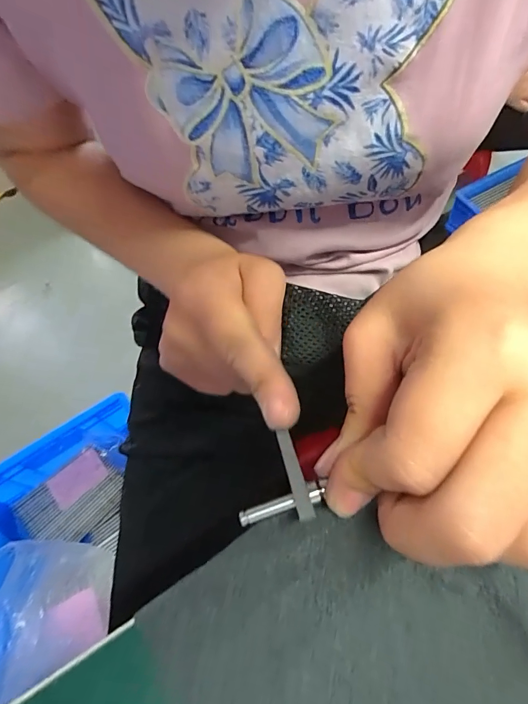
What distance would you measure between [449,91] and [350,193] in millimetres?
70

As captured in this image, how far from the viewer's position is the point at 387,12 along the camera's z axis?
152 millimetres

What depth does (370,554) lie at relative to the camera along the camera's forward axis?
0.124 m

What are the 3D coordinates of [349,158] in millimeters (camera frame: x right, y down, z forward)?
(47, -105, 202)

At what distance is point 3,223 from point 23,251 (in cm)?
11.1

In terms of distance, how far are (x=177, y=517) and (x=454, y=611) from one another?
285mm

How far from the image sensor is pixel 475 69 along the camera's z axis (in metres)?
0.167

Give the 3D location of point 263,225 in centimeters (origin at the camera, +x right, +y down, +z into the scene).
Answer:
(0.1, -8.6, 26.1)

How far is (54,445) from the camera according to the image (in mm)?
746

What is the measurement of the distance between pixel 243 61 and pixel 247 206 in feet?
0.257

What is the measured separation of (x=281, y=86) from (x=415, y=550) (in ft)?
0.630

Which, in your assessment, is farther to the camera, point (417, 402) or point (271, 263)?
point (271, 263)

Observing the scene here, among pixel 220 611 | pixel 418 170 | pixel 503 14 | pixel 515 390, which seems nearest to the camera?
pixel 515 390

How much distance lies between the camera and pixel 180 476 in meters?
0.372

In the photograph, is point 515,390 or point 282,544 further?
point 282,544

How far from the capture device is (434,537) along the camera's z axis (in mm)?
91

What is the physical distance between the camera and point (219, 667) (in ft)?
0.380

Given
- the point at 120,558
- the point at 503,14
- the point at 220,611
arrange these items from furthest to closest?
1. the point at 120,558
2. the point at 503,14
3. the point at 220,611

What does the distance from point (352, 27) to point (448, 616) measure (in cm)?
22.0

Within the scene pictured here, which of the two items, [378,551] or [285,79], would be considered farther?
[285,79]

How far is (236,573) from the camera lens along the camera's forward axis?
12.6 cm

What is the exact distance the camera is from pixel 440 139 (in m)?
0.191

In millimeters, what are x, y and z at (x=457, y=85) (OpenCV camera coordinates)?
(93, -127, 172)
